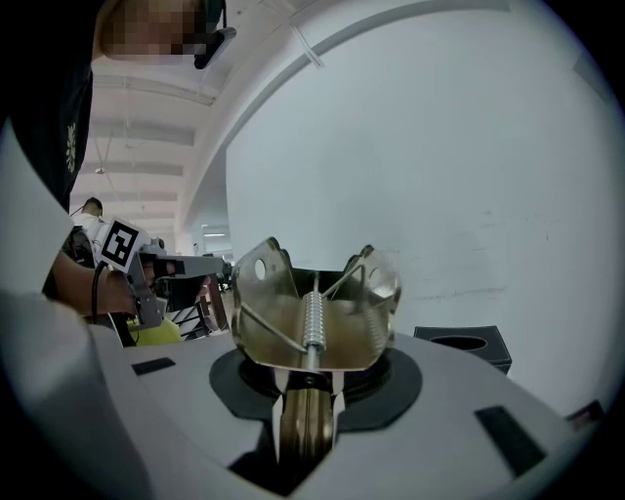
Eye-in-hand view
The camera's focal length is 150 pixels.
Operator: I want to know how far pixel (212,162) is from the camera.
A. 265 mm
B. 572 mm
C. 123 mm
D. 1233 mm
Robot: D
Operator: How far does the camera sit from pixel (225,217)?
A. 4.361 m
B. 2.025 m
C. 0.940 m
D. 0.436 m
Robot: A
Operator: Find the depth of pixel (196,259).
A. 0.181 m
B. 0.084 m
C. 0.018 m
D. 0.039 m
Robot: A
